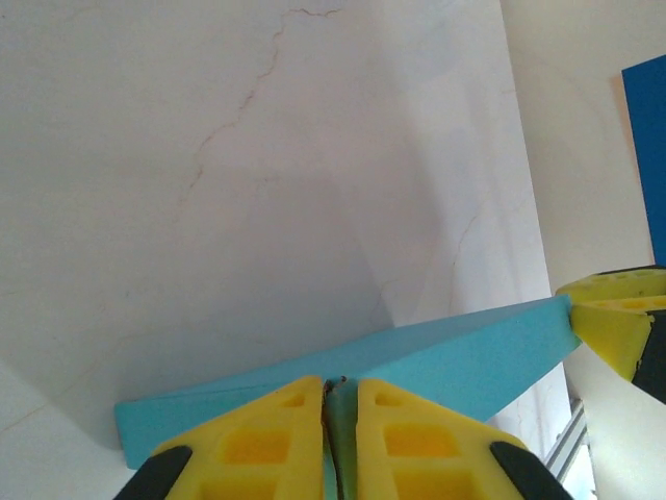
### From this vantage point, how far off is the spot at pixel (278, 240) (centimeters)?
24.9 cm

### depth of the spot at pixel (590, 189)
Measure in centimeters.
63.0 cm

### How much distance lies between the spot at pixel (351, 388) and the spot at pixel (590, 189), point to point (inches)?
26.7 in

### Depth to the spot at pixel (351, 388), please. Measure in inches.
3.6 in

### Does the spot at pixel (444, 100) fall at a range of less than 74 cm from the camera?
Yes

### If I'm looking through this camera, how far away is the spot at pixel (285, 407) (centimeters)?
7.9 cm

